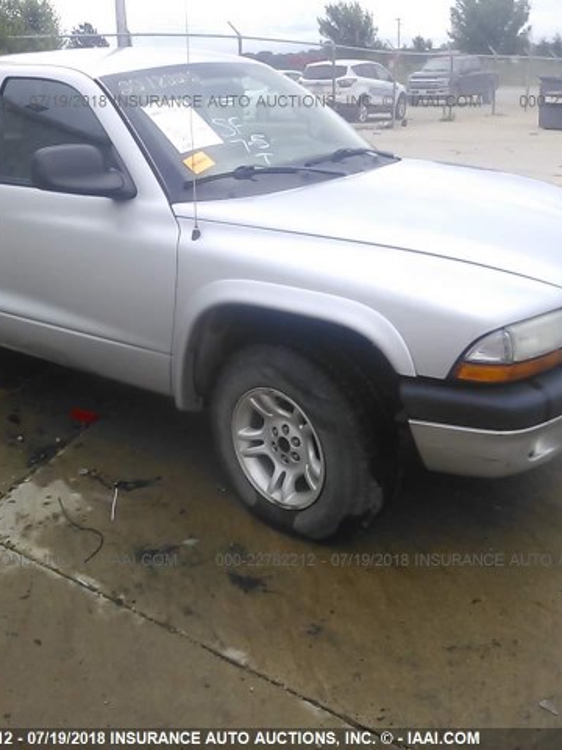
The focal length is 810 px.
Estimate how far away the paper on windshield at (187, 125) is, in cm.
338.9
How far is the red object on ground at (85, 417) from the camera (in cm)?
427.7
